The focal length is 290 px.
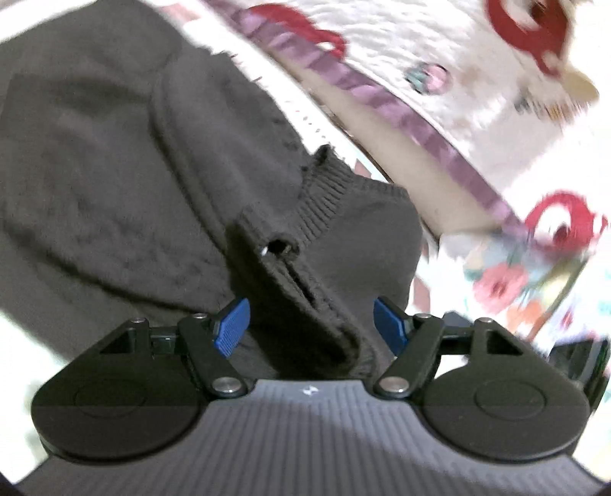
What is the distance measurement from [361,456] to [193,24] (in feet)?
1.603

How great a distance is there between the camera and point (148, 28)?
0.735 feet

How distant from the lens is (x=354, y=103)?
1.503 ft

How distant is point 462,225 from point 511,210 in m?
0.126

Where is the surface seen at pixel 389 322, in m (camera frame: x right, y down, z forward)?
(0.033, 0.033, 0.112)

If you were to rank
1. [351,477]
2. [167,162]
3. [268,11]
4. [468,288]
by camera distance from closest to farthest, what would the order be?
[351,477]
[167,162]
[268,11]
[468,288]

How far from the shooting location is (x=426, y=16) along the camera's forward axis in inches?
12.62

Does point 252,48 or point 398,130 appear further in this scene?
point 398,130

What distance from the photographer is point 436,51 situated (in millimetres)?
358

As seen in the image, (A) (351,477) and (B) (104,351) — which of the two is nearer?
(A) (351,477)

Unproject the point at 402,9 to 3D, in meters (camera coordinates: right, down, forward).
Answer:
(0.146, -0.362, 0.324)

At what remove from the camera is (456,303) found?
55.8cm

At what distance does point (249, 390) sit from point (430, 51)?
0.501 metres

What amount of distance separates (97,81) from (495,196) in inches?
24.70

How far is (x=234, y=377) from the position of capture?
0.211ft

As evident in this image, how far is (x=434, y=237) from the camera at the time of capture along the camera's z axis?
0.619 metres

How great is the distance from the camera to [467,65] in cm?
35.8
